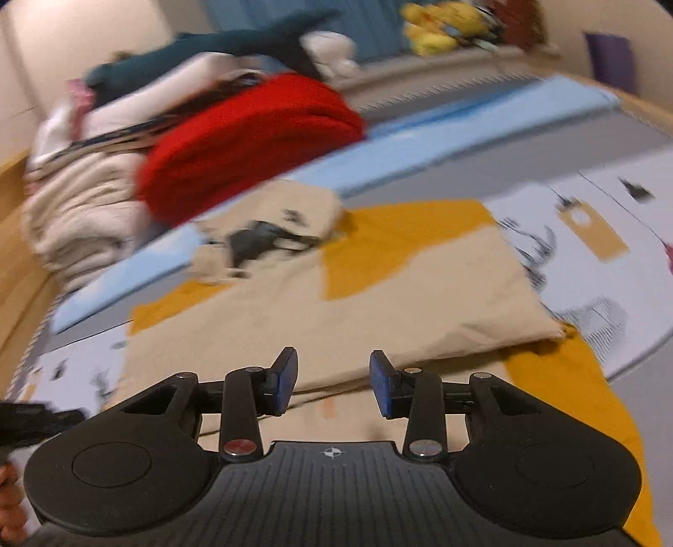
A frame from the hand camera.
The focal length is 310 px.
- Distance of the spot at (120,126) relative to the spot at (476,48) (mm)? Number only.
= 1298
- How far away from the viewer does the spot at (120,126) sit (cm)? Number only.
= 65.3
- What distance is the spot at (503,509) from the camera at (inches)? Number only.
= 1.5
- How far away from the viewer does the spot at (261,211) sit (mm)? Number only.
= 519
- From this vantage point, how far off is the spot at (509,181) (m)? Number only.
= 0.436
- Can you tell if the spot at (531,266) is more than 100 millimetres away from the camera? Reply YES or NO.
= YES
